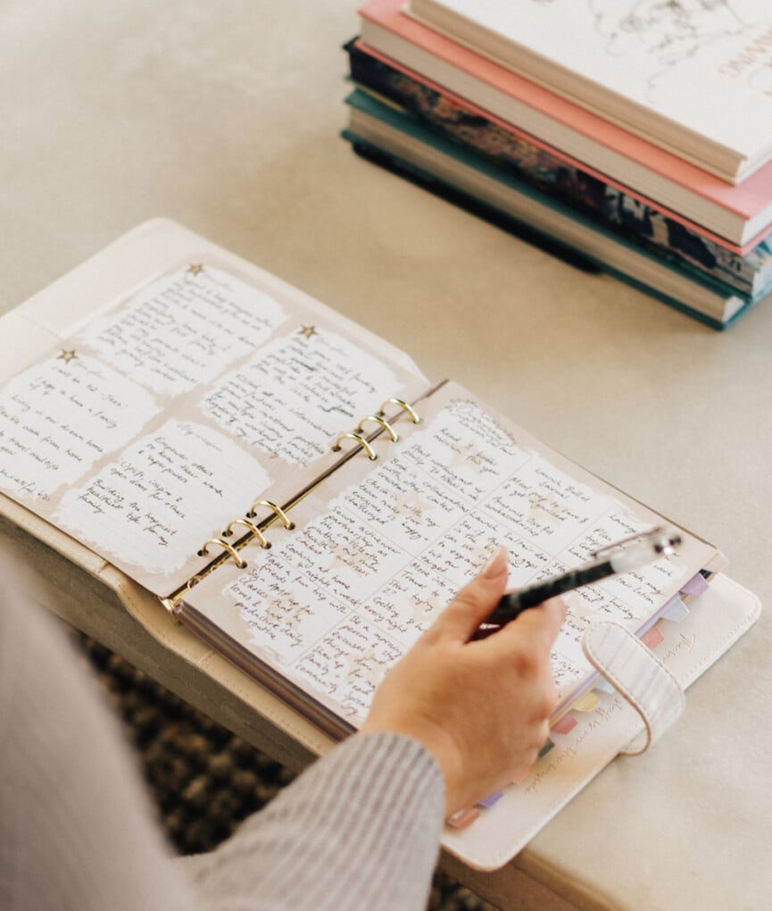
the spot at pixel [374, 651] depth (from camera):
0.699 meters.
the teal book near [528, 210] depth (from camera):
0.914 meters.
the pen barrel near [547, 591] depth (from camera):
0.658 meters.
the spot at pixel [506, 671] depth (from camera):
0.654 meters.
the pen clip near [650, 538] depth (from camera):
0.686 meters.
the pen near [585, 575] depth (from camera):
0.644 meters.
